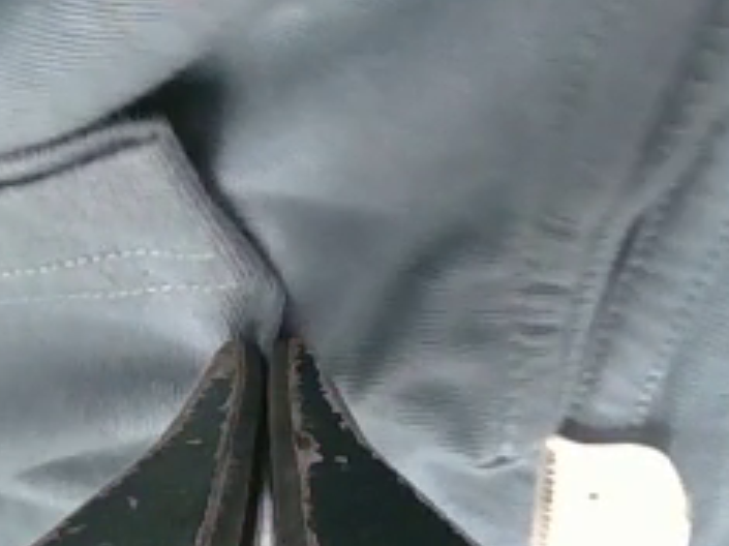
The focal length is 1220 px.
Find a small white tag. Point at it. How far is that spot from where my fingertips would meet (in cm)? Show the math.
Where the fingertips would meet: at (267, 358), depth ≈ 14.9 cm
Small white tag: at (609, 525), depth ≈ 15.7 cm
Ahead = object depth - fingertip depth = 15.7 - 14.9 = 0.8 cm
Right of the fingertips ≈ 4.4 cm
Down from the fingertips ≈ 2.3 cm
Distance = √(ahead² + right² + down²) = √(0.8² + 4.4² + 2.3²) = 5.0 cm
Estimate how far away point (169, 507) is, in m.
0.092
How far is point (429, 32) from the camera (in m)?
0.127
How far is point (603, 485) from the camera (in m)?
0.155
